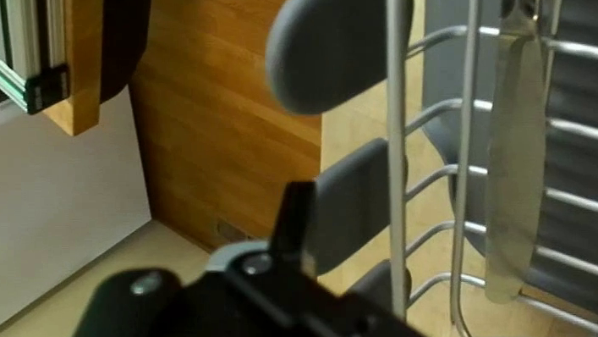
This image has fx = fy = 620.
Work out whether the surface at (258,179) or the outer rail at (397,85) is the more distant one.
the surface at (258,179)

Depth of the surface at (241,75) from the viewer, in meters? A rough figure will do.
1.87m

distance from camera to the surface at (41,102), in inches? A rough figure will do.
21in

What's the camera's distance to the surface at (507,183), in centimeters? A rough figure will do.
24cm

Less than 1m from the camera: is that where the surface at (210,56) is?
no

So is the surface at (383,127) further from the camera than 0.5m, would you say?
no

